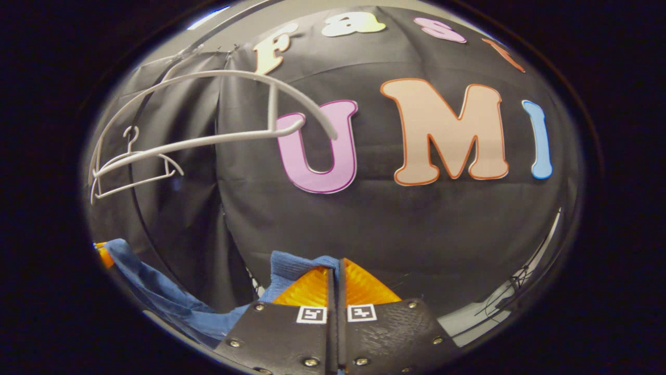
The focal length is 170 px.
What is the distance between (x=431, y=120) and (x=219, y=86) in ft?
2.99

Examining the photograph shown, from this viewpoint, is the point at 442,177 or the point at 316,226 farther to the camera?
the point at 316,226

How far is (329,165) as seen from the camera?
443 millimetres

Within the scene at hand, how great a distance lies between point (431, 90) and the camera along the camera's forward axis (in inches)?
10.79

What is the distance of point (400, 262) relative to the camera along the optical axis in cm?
43.2

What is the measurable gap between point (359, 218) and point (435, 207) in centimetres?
21.2

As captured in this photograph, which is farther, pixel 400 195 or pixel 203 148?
pixel 203 148

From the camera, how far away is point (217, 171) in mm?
585

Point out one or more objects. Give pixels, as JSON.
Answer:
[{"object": "blue garment", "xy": [156, 294]}, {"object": "pale floor strip", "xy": [484, 312]}]

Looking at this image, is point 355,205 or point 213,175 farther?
point 213,175

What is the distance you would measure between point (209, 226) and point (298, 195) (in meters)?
0.43

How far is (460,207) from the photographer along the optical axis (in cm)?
34.8

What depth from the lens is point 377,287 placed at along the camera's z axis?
3.44 inches

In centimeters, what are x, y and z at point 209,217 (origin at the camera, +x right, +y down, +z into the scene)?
(-50.9, 12.0, 52.4)

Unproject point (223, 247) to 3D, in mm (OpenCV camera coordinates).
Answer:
(-474, 268, 557)

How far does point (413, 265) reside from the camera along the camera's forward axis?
0.42 metres

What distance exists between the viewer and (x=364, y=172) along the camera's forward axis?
1.362ft

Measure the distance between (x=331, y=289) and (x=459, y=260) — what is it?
513 mm
